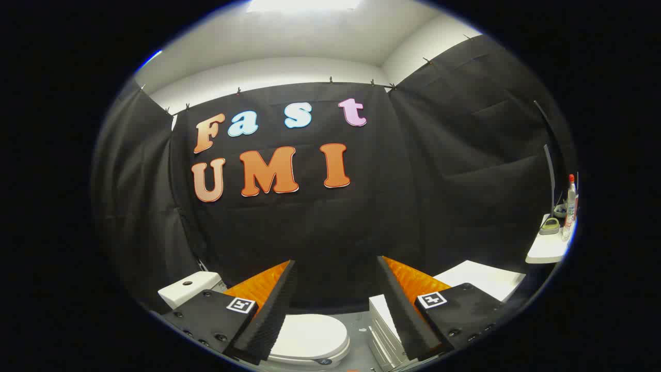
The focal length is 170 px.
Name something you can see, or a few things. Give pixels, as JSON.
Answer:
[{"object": "grey floor", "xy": [358, 330]}, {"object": "white desk", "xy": [548, 251]}, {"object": "thin dark upright panel", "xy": [549, 175]}, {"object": "white cistern", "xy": [188, 288]}, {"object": "toilet", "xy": [304, 341]}, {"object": "white cabinet", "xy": [385, 326]}]

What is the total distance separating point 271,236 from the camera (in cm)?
102.9

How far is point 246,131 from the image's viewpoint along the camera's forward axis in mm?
1085

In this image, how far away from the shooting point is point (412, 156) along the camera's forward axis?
4.060 feet

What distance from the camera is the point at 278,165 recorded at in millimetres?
1079

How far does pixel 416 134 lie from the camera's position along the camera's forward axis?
3.912 feet

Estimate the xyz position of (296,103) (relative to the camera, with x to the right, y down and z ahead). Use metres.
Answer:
(-0.321, -0.843, 1.185)

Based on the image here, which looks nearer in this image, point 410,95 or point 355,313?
point 355,313

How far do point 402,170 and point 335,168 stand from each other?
1.640 feet

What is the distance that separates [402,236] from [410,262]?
0.257 meters

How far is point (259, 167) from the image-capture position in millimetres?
1057

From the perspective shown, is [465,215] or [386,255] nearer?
[465,215]

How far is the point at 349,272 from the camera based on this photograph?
3.470ft

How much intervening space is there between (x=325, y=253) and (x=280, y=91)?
1.557 m

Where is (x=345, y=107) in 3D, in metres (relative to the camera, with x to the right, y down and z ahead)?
(0.080, -0.817, 1.248)

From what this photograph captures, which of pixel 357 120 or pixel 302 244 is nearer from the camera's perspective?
pixel 302 244

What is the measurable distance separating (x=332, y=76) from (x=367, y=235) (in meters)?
1.746

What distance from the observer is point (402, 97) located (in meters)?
1.310
